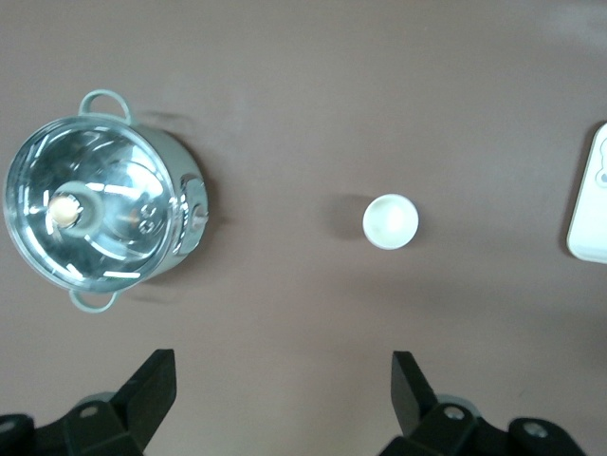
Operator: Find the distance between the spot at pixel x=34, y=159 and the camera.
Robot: The range from the camera to the spot at pixel x=34, y=159 is 49.6 cm.
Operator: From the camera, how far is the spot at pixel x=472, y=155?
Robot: Measured from the camera, the spot at pixel x=472, y=155 is 58.5 cm away.
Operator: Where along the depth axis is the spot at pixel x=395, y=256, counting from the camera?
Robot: The spot at pixel x=395, y=256 sits 61.4 cm from the camera.
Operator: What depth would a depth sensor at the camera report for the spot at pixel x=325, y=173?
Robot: The distance from the camera to the spot at pixel x=325, y=173 is 60.2 cm.
